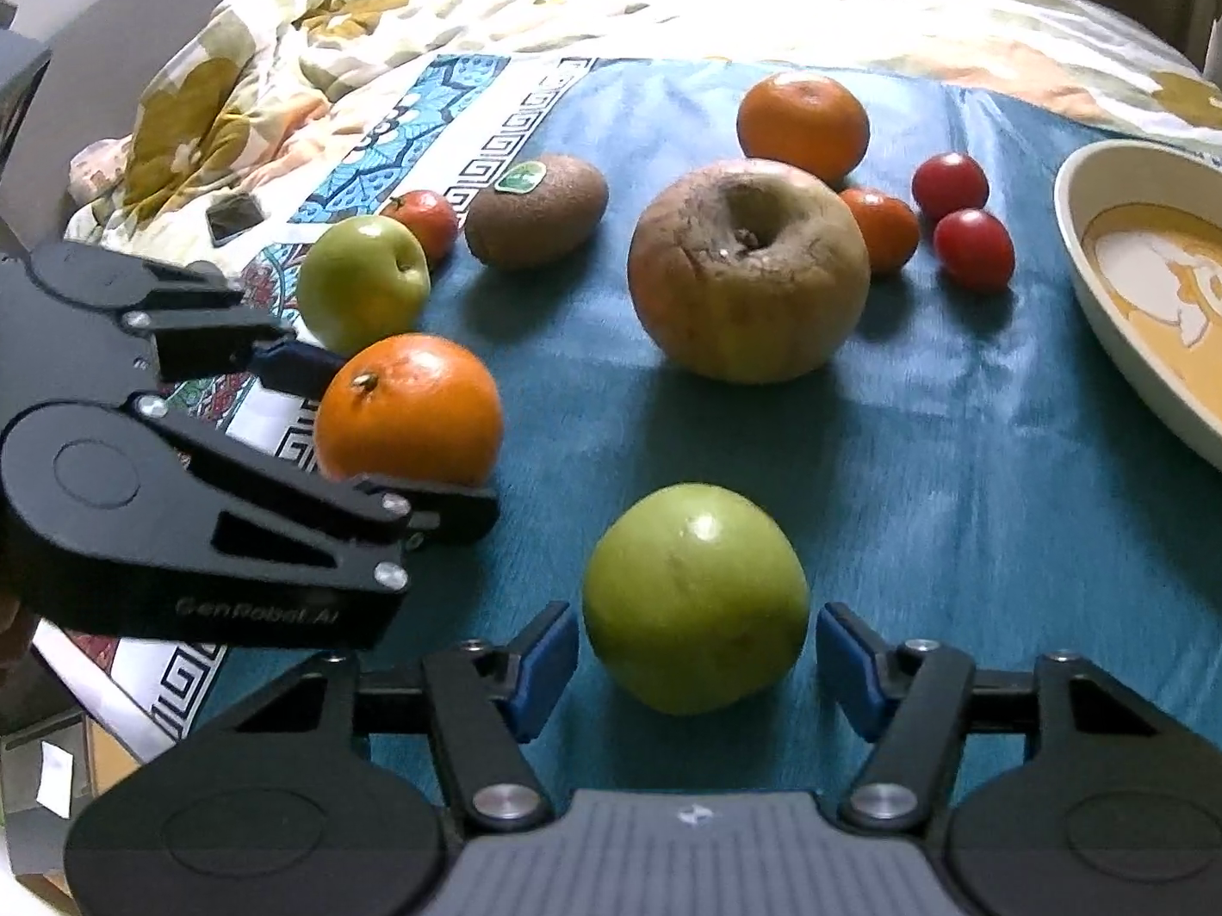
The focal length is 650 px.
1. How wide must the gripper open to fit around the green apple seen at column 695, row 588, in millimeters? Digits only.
47
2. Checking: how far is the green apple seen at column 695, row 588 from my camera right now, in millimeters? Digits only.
127
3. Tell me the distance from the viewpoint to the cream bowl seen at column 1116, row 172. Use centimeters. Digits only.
23.1
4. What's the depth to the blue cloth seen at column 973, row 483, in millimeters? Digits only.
186
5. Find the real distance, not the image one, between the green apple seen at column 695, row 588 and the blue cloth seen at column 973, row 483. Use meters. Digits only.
0.106
